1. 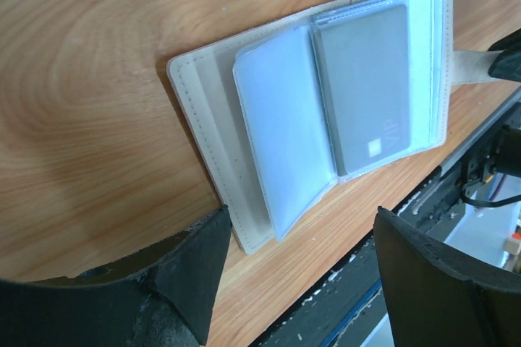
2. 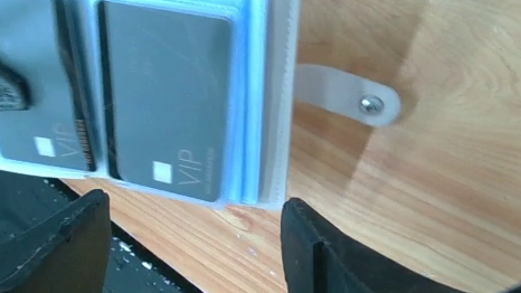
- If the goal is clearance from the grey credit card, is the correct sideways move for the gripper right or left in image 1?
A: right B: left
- B
